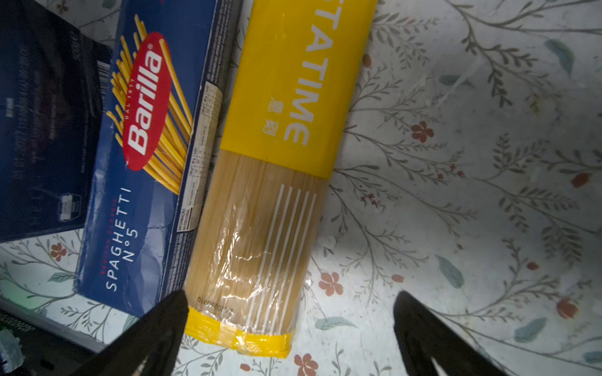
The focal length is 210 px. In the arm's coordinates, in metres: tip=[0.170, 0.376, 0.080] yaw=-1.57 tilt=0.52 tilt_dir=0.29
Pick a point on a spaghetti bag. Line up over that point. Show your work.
Spaghetti bag: pixel (306, 38)
Spot straight below the gripper: (299, 265)
Gap right in the picture ≈ 0.007 m
Gap up in the picture ≈ 0.137 m
Picture right, in the arm's axes = (cos(yaw), sin(yaw)) = (cos(-1.57), sin(-1.57)) = (0.001, -1.000)
Picture up, in the arm's axes = (-sin(yaw), cos(yaw)) = (1.000, 0.001)
Move = gap right × picture right + gap up × picture up = 0.007 × (0.001, -1.000) + 0.137 × (1.000, 0.001) = (0.137, -0.007) m
Goal = tip + move = (0.170, 0.376) + (0.137, -0.007) = (0.307, 0.369) m
Distance to move = √(0.137² + (-0.007)²) = 0.137 m
Lined up before the move (within 0.02 m)? 0.137 ≥ 0.02, so no
